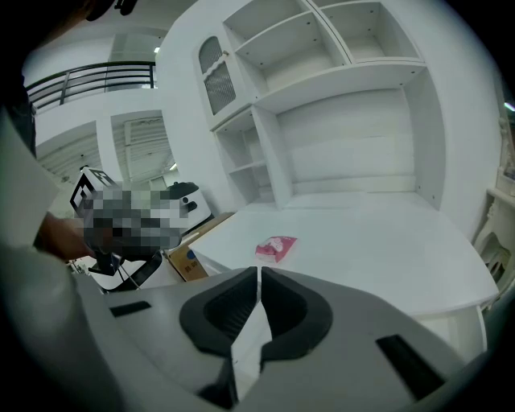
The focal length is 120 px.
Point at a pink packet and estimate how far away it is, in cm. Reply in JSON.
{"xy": [275, 247], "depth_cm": 31.1}
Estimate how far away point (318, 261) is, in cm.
26.3
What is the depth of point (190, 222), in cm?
100.5
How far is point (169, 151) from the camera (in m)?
3.764
